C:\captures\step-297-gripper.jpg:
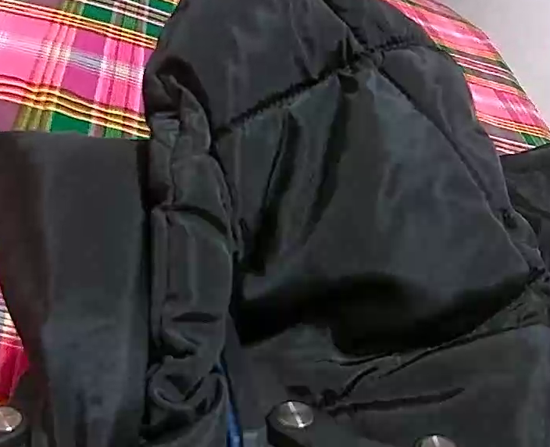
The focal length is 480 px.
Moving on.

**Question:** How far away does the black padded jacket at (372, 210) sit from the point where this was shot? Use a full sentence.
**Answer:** From the viewpoint of this photo, the black padded jacket at (372, 210) is 134 mm away.

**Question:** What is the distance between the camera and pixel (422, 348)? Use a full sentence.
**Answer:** Pixel (422, 348) is at a depth of 144 mm.

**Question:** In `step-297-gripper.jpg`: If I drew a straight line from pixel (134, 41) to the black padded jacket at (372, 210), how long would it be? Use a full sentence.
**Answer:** The segment joining pixel (134, 41) and the black padded jacket at (372, 210) has a length of 431 mm.

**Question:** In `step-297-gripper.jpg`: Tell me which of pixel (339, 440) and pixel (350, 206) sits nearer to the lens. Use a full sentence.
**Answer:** Pixel (339, 440) and pixel (350, 206) differ in depth, and the closer of them is pixel (339, 440).

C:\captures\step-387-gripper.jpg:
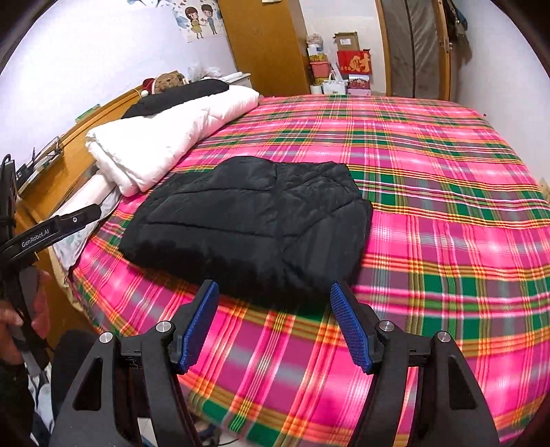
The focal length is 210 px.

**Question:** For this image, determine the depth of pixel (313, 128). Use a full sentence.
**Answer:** Pixel (313, 128) lies at roughly 715 mm from the camera.

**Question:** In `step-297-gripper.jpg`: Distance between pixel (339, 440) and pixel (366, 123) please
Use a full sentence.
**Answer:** A string stretched from pixel (339, 440) to pixel (366, 123) would measure 88 mm.

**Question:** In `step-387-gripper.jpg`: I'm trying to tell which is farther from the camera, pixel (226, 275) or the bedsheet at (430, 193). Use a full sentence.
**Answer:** Of pixel (226, 275) and the bedsheet at (430, 193), the one farther from the camera is the bedsheet at (430, 193).

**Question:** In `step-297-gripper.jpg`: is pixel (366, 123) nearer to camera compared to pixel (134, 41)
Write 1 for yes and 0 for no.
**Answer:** 1

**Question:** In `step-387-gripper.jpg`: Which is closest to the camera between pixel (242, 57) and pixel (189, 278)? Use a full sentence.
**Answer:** Between pixel (242, 57) and pixel (189, 278), the lens is nearest to pixel (189, 278).

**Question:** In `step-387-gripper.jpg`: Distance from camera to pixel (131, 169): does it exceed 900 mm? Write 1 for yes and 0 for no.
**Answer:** 0

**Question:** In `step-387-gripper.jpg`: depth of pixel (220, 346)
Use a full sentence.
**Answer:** Looking through the camera, pixel (220, 346) is about 279 mm away.

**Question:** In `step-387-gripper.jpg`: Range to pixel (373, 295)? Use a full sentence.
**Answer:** In camera coordinates, pixel (373, 295) has a depth of 278 mm.

